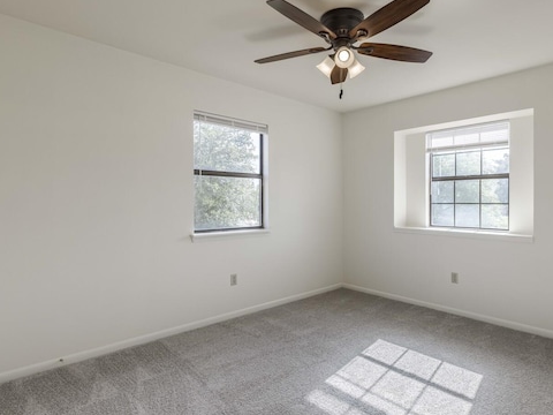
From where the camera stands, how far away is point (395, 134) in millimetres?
4211

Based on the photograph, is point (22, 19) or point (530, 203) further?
point (530, 203)

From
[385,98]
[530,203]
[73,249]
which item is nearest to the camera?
[73,249]

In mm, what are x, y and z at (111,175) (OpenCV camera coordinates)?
(-1298, -252, 2933)

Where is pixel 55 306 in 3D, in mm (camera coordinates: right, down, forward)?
(-1583, 710, 2711)

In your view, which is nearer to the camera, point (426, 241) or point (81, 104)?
point (81, 104)

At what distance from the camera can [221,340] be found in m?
3.15

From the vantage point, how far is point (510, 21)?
89.5 inches

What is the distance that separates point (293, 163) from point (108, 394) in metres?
2.85

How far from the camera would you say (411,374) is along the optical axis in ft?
8.11

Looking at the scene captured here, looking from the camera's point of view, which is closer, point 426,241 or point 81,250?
point 81,250

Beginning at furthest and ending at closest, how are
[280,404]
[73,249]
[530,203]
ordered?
[530,203], [73,249], [280,404]

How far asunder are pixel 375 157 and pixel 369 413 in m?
3.08

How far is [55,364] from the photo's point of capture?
270cm

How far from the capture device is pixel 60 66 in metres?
2.69

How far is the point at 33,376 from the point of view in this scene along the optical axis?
102 inches

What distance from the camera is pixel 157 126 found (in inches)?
125

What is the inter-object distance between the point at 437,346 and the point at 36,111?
11.6 ft

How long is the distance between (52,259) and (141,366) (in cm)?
100

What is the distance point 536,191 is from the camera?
121 inches

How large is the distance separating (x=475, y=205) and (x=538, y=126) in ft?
3.47

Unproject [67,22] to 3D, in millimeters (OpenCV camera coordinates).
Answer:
(-1419, -1265, 2543)

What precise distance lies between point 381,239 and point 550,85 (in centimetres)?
230
